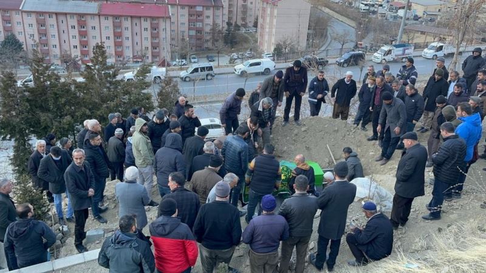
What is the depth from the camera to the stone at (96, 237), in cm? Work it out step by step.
Opposite edges: (85, 237), (104, 234)
Actual span parallel to the image plane ≈ 36.1 cm
Span in the image = √((104 - 85)² + (237 - 234)²) = 19 px
Focal length ≈ 370 px
Depth = focal length · actual span / span in the image = 370 · 36.1 / 19 = 703.0 cm
